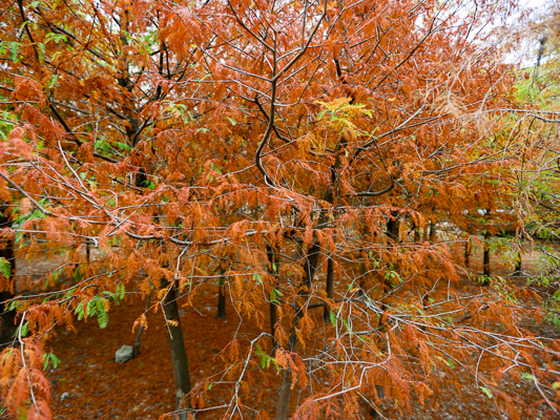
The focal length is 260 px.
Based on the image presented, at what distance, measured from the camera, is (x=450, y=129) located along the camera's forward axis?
3532mm

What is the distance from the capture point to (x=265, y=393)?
18.1 feet

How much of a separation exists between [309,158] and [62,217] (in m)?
3.14

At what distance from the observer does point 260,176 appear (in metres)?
3.90

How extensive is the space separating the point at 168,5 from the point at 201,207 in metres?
1.73

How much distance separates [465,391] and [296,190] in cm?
611

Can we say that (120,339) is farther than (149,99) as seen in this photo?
Yes

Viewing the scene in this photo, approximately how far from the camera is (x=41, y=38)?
3620 millimetres

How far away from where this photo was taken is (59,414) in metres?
4.80

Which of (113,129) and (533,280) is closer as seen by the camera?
(533,280)

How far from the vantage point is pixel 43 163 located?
2198 millimetres

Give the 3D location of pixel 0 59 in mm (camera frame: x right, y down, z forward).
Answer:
(-3974, -2140, 3455)

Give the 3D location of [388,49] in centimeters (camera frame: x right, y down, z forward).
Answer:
(144, -215, 353)

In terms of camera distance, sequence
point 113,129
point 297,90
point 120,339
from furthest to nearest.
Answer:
1. point 120,339
2. point 113,129
3. point 297,90

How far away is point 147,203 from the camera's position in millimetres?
2887

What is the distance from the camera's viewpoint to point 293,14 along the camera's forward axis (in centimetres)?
372

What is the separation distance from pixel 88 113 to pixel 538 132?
6.17 metres

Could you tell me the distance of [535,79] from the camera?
3.12 m

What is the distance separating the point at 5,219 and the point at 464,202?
11.0 meters

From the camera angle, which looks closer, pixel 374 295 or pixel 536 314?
pixel 536 314

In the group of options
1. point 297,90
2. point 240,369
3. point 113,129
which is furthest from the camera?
point 113,129

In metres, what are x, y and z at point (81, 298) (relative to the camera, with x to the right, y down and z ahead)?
(-2.26, 1.01, 2.81)

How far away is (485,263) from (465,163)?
362 inches
